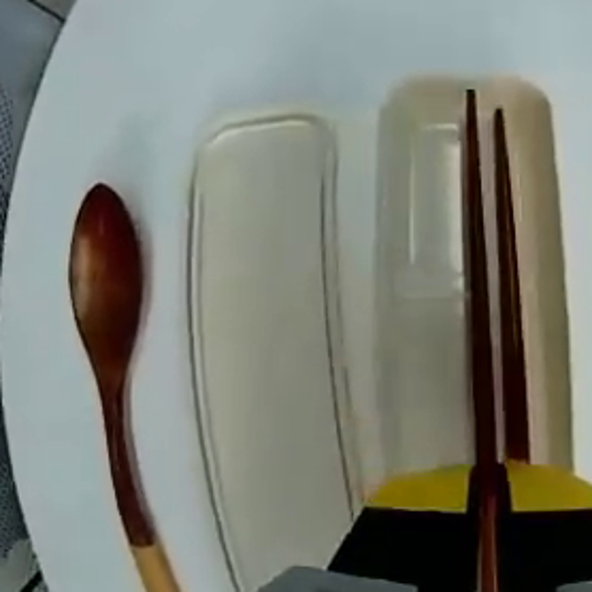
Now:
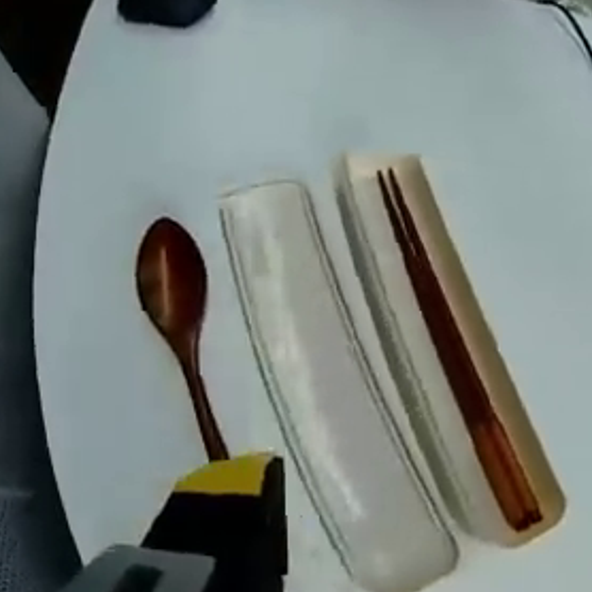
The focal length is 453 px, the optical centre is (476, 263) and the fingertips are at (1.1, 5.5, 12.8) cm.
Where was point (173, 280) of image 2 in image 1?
[106, 267]
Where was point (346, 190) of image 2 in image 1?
[399, 137]
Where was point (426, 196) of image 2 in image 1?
[544, 158]
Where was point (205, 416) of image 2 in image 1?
[123, 458]
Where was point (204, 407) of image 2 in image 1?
[118, 452]
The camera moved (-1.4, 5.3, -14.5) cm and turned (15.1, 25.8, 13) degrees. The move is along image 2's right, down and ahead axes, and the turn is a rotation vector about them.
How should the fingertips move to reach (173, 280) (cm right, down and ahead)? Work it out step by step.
In image 1: (106, 267)
Lens distortion: too large to triangulate
Depth by eye ≈ 18.9 cm
Right of the camera ≈ -15.1 cm
Down from the camera ≈ 0.8 cm
From the fingertips = (right, down, depth) - fingertips = (-15.1, 0.8, 18.9) - (1.1, 5.5, 12.8) = (-16.2, -4.7, 6.1) cm
Would closing now pinch that exact spot? no
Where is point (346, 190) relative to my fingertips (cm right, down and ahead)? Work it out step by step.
In image 1: (399, 137)
Lens distortion: small
Without the rotation = (399, 137) rotated by (-15.1, -25.8, -13) degrees = (143, 297)
Parallax in x = 143 - 346 = -203 px
Pixels from centre = 143 - 476 = -333 px
Depth = (focal length * move right - pixels from centre * move ahead) / parallax = (453 * (-1.4) - (-333) * (-14.5)) / (-203) = (-634.2 - 4828.5) / (-203) = -5462.7 / (-203) = 26.9 cm
Right of the camera ≈ -8.1 cm
Down from the camera ≈ -4.5 cm
From the fingertips = (right, down, depth) - fingertips = (-8.1, -4.5, 26.9) - (1.1, 5.5, 12.8) = (-9.2, -10.0, 14.1) cm
Would closing now pinch that exact spot? no
